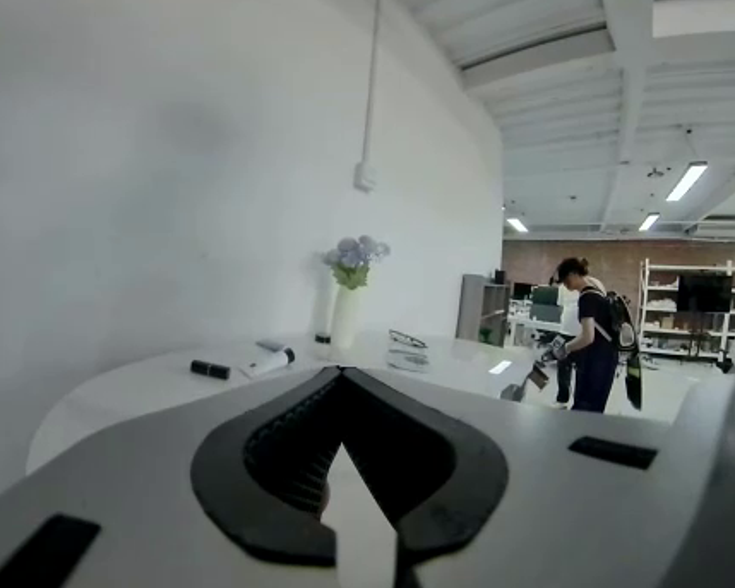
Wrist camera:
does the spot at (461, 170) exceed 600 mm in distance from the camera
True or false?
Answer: true
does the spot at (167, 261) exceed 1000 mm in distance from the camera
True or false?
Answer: false
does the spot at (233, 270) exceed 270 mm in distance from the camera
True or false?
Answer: true
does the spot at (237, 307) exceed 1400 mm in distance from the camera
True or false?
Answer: false
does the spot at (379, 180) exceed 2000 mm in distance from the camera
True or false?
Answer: false
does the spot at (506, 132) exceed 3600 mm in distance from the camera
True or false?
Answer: false
